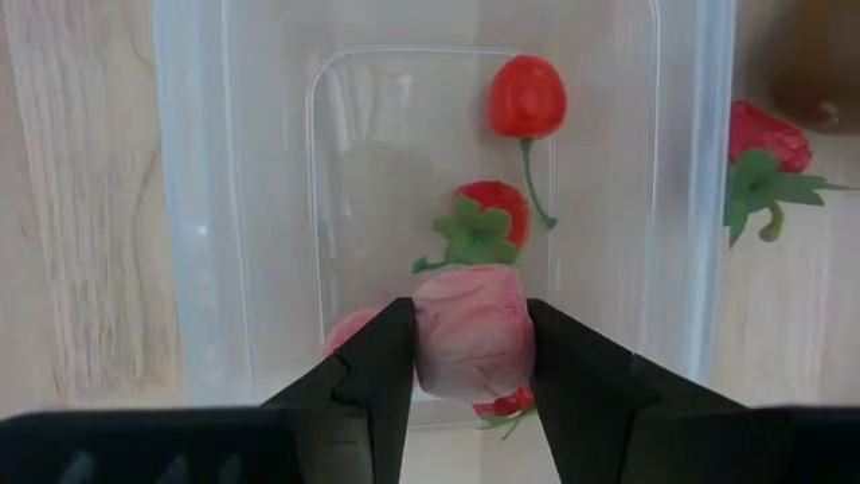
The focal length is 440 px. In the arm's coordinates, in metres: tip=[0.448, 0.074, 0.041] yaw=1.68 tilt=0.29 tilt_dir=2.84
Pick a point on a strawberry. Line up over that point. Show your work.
Strawberry: at (491, 214)
Going straight down, the gripper lands at: (473, 321)
Offset right in the image: about 0.012 m
Offset up in the image: about 0.027 m
Image right, in the arm's axes = (cos(yaw), sin(yaw)) = (cos(1.68), sin(1.68)) = (-0.109, 0.994)
Image up, in the arm's axes = (-sin(yaw), cos(yaw)) = (-0.994, -0.109)
Move = offset right * image right + offset up * image up = 0.012 * (-0.109, 0.994) + 0.027 * (-0.994, -0.109) = (-0.028, 0.009) m
New position = tip + move = (0.448, 0.074) + (-0.028, 0.009) = (0.420, 0.083) m
Length of the move = sqrt((-0.028)^2 + 0.009^2) = 0.029 m
Lined up to begin with (within 0.02 m)? 0.029 >= 0.02, so no
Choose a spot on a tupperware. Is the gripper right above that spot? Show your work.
Tupperware: at (269, 202)
Going straight down, the gripper lands at: (473, 321)
Offset right in the image: about -0.059 m
Offset up in the image: about 0.031 m
Image right, in the arm's axes = (cos(yaw), sin(yaw)) = (cos(1.68), sin(1.68)) = (-0.109, 0.994)
Image up, in the arm's axes = (-sin(yaw), cos(yaw)) = (-0.994, -0.109)
Move = offset right * image right + offset up * image up = -0.059 * (-0.109, 0.994) + 0.031 * (-0.994, -0.109) = (-0.024, -0.062) m
New position = tip + move = (0.448, 0.074) + (-0.024, -0.062) = (0.424, 0.012) m
Length of the move = sqrt((-0.024)^2 + (-0.062)^2) = 0.066 m
Lined up (within 0.02 m)? 0.066 >= 0.02, so no
